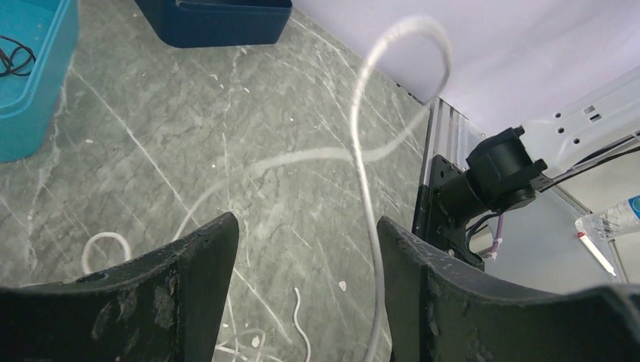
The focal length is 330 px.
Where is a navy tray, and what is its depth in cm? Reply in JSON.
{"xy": [192, 23], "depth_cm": 37.2}
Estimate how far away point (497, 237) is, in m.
0.507
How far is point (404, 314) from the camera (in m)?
0.101
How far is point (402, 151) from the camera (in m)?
0.519
